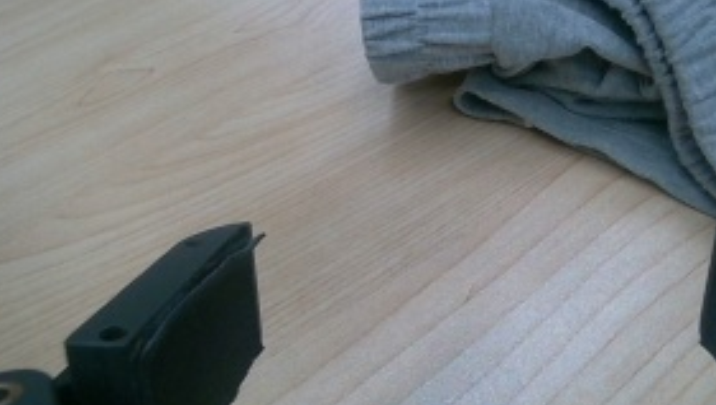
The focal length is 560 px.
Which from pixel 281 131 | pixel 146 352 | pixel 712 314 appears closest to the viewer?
pixel 146 352

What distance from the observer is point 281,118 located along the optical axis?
21.2 centimetres

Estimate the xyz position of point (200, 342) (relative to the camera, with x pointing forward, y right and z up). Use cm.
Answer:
(7.7, -2.1, -1.9)

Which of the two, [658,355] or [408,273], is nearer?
[658,355]

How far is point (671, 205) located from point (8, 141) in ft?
0.79

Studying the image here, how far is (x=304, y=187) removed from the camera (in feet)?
0.63

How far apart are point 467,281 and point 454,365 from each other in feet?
0.09

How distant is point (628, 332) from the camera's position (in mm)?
144

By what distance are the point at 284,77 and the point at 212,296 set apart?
159mm

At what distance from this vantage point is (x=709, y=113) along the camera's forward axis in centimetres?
15.7

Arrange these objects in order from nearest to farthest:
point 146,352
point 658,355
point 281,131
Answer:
point 146,352
point 658,355
point 281,131

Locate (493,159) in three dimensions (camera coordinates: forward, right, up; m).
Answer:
(0.187, 0.047, 0.015)

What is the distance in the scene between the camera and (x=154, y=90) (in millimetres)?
232

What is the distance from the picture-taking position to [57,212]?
20.0 centimetres

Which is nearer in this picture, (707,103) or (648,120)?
(707,103)

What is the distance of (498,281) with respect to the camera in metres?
0.16

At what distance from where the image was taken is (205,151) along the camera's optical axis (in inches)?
8.17

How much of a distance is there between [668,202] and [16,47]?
27.4 centimetres

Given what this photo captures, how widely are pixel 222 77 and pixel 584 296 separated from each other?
0.16 metres

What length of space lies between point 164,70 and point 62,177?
60 millimetres

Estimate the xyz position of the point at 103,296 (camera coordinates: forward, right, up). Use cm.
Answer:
(17.7, -7.7, -2.9)

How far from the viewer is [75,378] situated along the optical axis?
66 millimetres

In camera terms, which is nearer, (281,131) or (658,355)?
(658,355)
